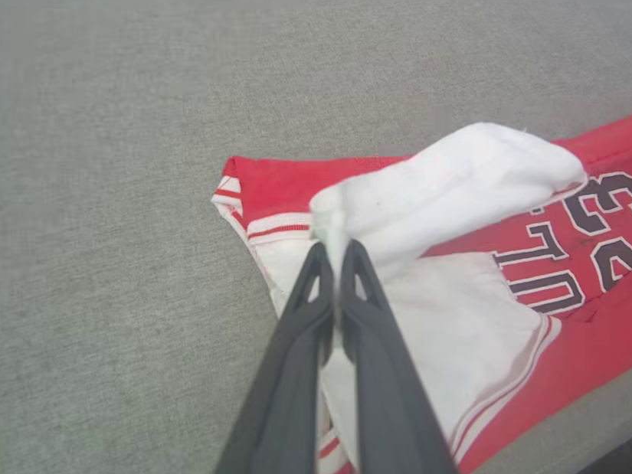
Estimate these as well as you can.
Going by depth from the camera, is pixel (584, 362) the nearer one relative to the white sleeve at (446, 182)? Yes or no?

No.

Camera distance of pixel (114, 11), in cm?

30.6 centimeters.

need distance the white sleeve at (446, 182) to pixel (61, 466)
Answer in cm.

21.6 centimeters.

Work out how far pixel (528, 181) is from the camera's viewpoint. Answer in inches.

6.1 inches.

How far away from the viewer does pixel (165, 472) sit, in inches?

7.3 inches.

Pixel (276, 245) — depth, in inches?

8.5 inches.

